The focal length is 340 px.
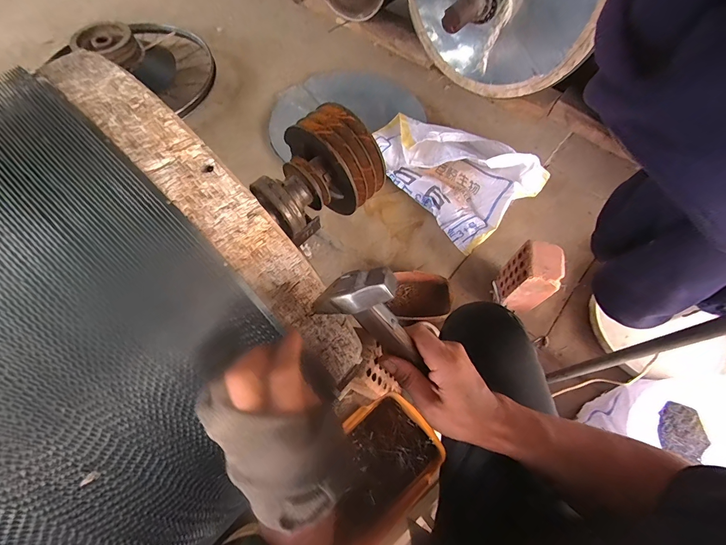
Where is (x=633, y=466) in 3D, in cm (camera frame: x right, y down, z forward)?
(26.3, 18.8, 33.2)

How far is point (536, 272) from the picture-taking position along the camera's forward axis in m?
0.763

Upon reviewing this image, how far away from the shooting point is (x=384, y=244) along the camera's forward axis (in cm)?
103.6

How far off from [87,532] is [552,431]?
417 mm

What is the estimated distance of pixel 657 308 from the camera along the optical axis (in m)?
0.418

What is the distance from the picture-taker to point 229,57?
1.275 metres

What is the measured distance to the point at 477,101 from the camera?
1.180m

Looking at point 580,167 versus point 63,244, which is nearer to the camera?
point 63,244

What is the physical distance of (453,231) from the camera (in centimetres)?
97.9

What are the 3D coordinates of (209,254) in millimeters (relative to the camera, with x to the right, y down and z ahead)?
(-137, -16, 307)

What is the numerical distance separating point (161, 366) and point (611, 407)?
0.930 metres

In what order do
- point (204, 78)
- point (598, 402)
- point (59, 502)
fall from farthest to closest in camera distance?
point (204, 78)
point (598, 402)
point (59, 502)

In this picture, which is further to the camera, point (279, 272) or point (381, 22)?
point (381, 22)

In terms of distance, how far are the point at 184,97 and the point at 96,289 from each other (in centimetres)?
118.5

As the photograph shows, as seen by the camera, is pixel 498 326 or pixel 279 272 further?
pixel 498 326

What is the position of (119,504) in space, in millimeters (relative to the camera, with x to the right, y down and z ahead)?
(-204, 194, 291)

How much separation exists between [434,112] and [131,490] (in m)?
1.296

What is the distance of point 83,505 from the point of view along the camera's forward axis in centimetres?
27.5

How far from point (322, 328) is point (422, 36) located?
3.648ft

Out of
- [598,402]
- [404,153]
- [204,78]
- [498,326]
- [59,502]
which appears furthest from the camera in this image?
[204,78]

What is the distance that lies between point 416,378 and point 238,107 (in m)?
1.227

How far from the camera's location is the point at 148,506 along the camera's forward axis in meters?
0.308

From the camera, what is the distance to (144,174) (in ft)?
0.951
